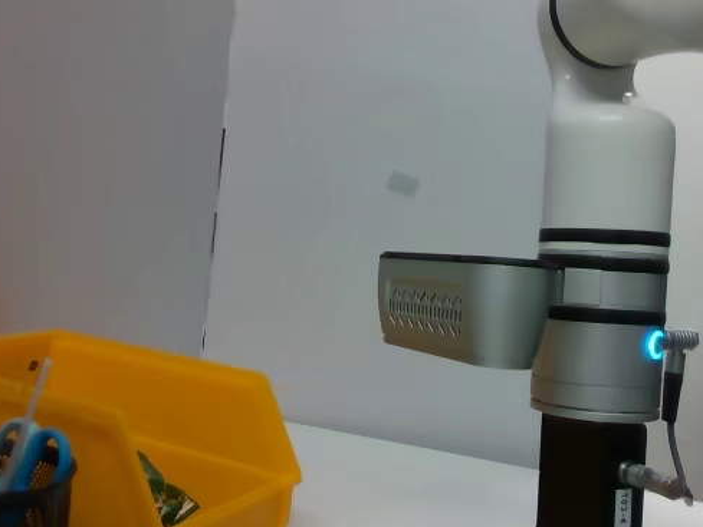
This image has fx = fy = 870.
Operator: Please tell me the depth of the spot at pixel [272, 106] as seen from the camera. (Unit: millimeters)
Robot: It's about 910 mm away.
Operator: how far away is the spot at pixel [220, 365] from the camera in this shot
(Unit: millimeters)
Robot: I'd say 578 mm.
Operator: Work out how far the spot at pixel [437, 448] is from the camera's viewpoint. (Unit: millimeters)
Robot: 878 mm.
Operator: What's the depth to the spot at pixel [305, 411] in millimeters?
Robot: Maybe 917 mm.
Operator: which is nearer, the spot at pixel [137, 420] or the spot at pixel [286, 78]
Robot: The spot at pixel [137, 420] is closest.
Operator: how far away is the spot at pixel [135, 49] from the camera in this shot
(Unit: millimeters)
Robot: Depth: 751 mm.
